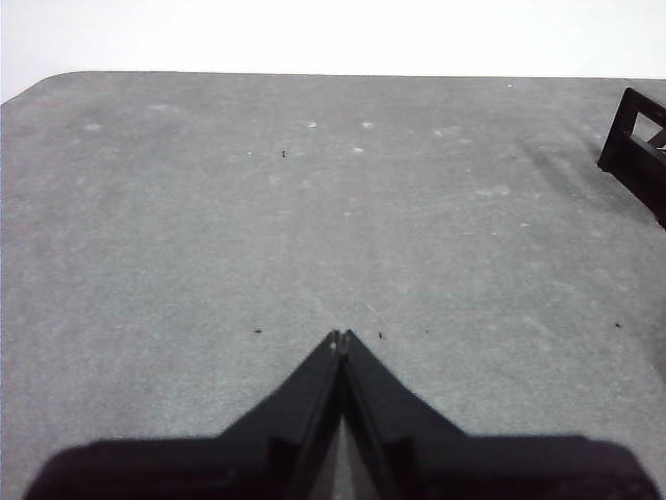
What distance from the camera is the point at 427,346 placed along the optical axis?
0.912ft

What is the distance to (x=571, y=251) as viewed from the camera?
359mm

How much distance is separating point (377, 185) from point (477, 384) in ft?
0.739

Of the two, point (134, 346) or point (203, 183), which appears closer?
point (134, 346)

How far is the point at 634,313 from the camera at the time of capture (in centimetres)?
30.6

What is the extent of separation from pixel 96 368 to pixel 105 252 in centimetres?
11.0

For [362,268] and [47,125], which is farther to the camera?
[47,125]

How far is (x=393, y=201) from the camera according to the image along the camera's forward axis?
1.351ft

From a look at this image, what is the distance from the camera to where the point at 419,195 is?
1.390 ft

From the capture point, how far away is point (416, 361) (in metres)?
0.268

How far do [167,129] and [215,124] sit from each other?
0.053 m

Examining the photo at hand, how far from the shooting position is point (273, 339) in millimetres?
279

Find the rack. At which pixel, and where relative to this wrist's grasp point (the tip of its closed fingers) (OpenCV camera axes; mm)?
(636,146), offset (268, -122, 297)

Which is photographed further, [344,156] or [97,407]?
[344,156]

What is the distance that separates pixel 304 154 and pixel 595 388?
0.335m

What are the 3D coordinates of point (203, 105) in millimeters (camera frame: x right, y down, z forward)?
(-170, -180, 589)

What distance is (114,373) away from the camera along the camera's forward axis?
0.255 metres

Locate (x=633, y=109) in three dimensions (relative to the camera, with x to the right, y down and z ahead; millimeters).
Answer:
(265, -128, 430)
